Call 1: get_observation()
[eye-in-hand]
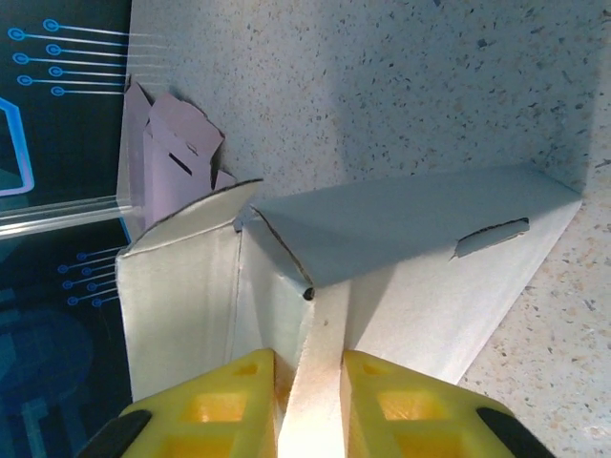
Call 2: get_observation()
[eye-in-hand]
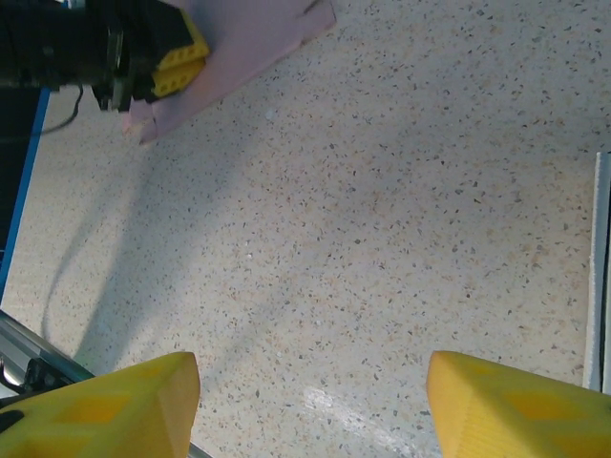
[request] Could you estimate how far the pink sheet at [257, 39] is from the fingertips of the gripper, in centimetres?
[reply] 32.3 centimeters.
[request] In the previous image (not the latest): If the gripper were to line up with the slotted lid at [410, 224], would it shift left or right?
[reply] Right.
